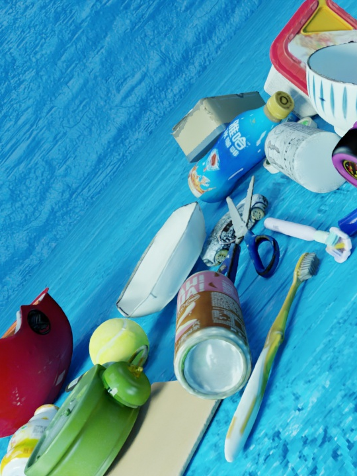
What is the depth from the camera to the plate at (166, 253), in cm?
78.6
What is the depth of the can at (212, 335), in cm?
50.4
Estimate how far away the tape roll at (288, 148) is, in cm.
78.1
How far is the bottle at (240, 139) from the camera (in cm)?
80.7
